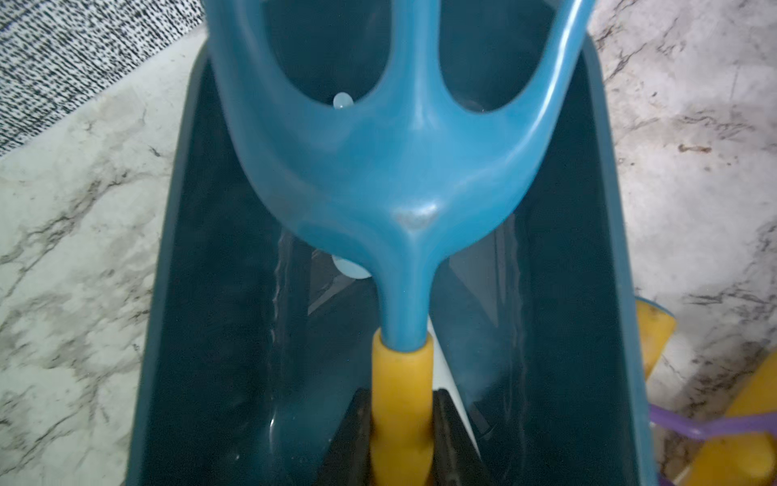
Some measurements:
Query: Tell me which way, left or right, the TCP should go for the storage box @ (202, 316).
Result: Left
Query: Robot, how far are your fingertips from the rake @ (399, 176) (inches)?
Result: ~2.9 inches
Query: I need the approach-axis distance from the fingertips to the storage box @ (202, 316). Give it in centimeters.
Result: ~2.4 centimeters
